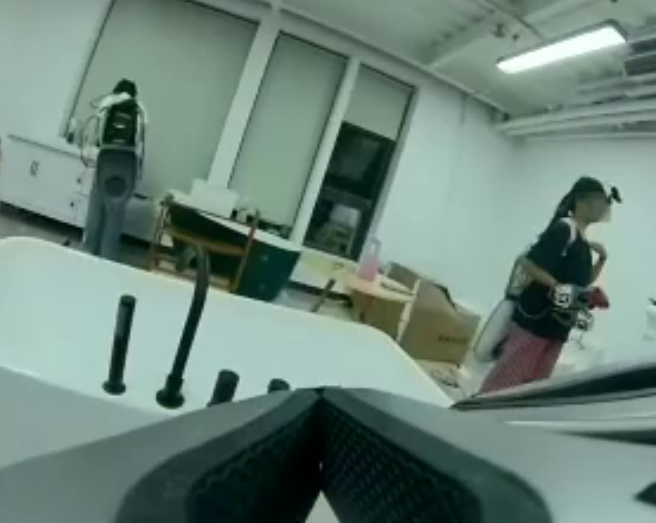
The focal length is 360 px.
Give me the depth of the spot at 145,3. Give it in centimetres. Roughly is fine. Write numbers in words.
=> Two hundred seventy-six centimetres.
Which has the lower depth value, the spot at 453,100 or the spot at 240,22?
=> The spot at 240,22.
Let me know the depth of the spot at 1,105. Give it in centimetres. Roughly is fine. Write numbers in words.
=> Two hundred forty-six centimetres.
